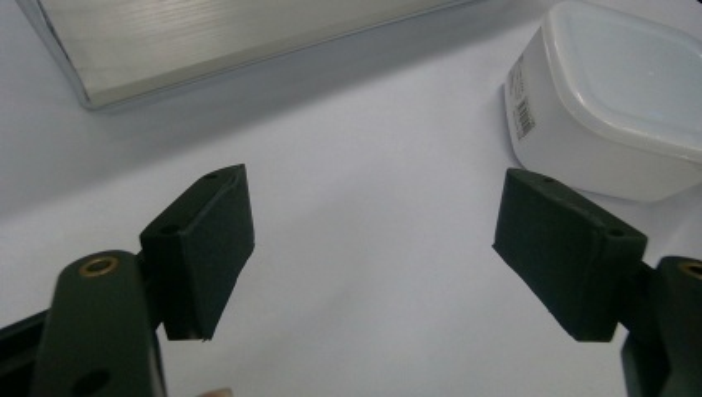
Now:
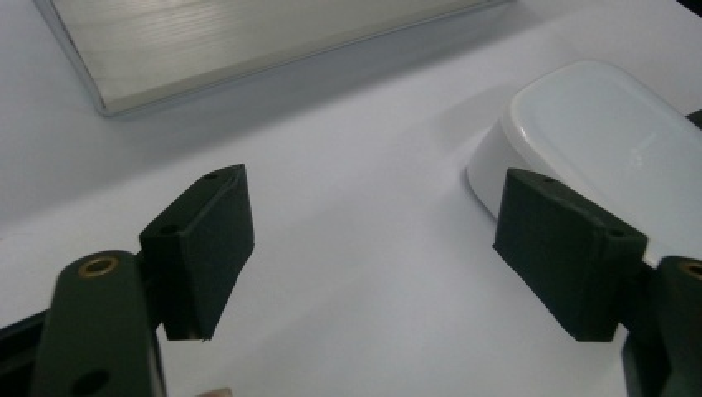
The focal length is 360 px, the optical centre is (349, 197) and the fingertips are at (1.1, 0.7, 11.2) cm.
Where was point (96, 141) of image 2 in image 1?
[81, 136]
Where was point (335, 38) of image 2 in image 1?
[337, 28]
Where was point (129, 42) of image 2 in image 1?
[116, 29]
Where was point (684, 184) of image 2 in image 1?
out of view
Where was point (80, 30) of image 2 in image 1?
[61, 16]
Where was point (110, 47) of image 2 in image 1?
[94, 35]
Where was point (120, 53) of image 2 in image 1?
[105, 42]
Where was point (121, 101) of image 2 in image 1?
[107, 93]
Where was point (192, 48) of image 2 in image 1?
[184, 37]
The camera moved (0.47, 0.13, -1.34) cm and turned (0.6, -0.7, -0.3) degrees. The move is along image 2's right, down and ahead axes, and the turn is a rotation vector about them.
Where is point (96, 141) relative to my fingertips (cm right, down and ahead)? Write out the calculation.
Same point in image 1: (81, 136)
Lens distortion: small
Without the rotation = (81, 136) rotated by (-0.6, 0.7, 0.3) degrees = (89, 139)
Disparity in x = 89 - 96 = -7 px, too small to triangulate
Estimated depth ≈ 20.0 cm
Right of the camera ≈ -14.2 cm
Down from the camera ≈ -3.2 cm
From the fingertips = (right, down, depth) - fingertips = (-14.2, -3.2, 20.0) - (1.1, 0.7, 11.2) = (-15.3, -3.9, 8.8) cm
Between the fingers? no
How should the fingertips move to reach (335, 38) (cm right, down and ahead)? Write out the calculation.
Same point in image 1: (337, 28)
Lens distortion: small
Without the rotation = (337, 28) rotated by (-0.6, 0.7, 0.3) degrees = (342, 33)
Disparity in x = 342 - 335 = 7 px, too small to triangulate
Estimated depth ≈ 26.6 cm
Right of the camera = (x - centre x) · depth / focal length = (335 - 349) · 26.6 / 360 = -1.0 cm
Down from the camera = (y - centre y) · depth / focal length = (38 - 197) · 26.6 / 360 = -11.7 cm
From the fingertips = (right, down, depth) - fingertips = (-1.0, -11.7, 26.6) - (1.1, 0.7, 11.2) = (-2.1, -12.4, 15.4) cm
Between the fingers? no
